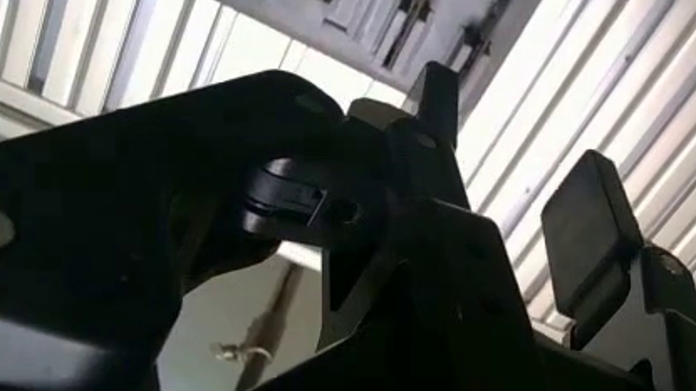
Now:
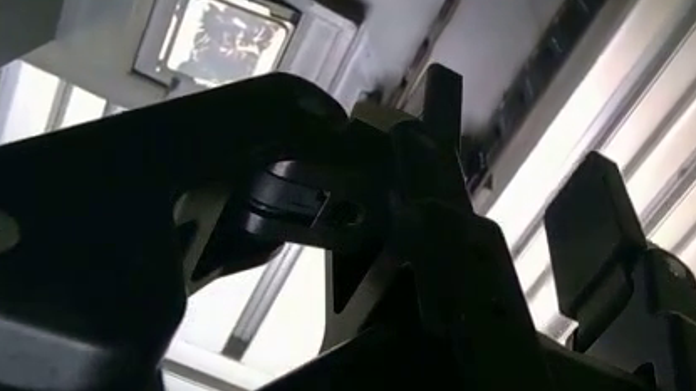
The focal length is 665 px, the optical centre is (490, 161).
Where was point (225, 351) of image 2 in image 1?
hidden
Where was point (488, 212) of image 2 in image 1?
[487, 86]
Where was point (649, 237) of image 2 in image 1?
[604, 104]
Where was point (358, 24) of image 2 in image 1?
out of view
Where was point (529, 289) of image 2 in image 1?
[518, 148]
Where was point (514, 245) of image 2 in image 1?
[506, 113]
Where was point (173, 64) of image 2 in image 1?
out of view
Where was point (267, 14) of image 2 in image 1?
out of view
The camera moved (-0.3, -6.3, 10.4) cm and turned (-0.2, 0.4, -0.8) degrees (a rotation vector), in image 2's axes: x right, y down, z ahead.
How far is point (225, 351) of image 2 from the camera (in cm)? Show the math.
Same point in image 1: hidden, so can't triangulate
Depth by eye ~ 30.1 cm
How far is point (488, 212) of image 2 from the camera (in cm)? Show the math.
Same point in image 1: (487, 86)
Lens distortion: small
Corrected for the turn = (487, 86) rotated by (0.2, -0.4, 0.8) degrees = (483, 84)
Shift in y = 84 - 212 = -128 px
Pixels from centre = 84 - 161 = -77 px
Depth = (focal length * move down - pixels from centre * move ahead) / shift = (665 * (-6.3) - (-77) * 10.4) / (-128) = (-4189.5 - (-800.8)) / (-128) = -3388.7 / (-128) = 26.5 cm
